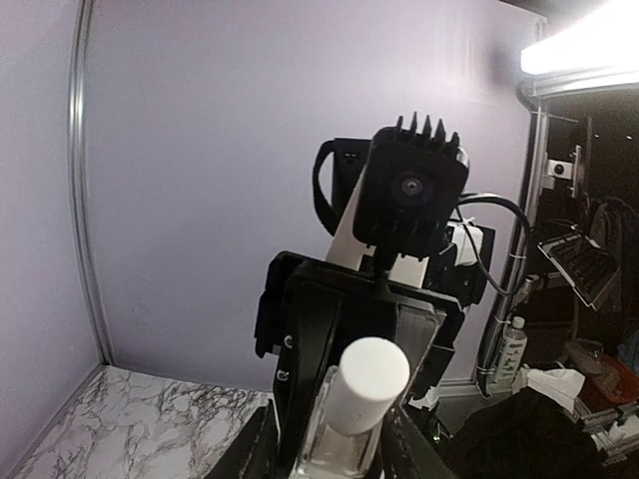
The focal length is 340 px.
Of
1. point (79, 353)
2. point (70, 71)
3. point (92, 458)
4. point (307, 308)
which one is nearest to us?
point (307, 308)

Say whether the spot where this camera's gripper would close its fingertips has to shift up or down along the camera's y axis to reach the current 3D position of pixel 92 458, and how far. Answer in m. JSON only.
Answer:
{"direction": "down", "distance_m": 0.358}

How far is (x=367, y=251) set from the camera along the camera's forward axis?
165 millimetres

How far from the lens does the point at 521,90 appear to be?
570 mm

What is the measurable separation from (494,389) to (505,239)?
0.399 meters

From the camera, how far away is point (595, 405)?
2.984ft

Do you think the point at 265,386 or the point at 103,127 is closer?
the point at 103,127

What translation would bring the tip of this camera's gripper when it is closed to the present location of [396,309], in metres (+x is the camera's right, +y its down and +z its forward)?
(0.029, -0.026, 0.048)

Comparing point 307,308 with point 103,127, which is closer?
point 307,308

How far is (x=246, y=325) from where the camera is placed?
2.439 ft

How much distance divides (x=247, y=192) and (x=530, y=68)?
0.599m

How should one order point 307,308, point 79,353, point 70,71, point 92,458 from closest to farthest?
point 307,308 → point 92,458 → point 70,71 → point 79,353

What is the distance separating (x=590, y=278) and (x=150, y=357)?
1.086 m

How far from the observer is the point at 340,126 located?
618 millimetres

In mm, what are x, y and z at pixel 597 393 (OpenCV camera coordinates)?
(1052, 572, 926)

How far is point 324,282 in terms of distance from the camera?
14.9 cm

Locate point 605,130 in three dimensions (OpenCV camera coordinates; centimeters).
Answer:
(50.3, -20.8, 43.7)

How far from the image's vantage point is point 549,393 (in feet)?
1.988

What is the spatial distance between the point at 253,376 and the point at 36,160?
27.96 inches

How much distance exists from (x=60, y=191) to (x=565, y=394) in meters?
1.244

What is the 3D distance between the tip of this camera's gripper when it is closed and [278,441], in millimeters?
20

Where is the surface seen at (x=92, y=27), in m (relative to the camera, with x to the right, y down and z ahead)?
(-0.540, -0.505, 0.536)

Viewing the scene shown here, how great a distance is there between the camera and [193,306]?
732mm

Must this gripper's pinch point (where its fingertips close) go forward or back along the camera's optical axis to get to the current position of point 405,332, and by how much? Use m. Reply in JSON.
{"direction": "forward", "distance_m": 0.041}

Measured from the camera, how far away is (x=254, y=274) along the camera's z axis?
2.320 ft

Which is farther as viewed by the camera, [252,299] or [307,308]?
[252,299]

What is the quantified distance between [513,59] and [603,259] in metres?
0.576
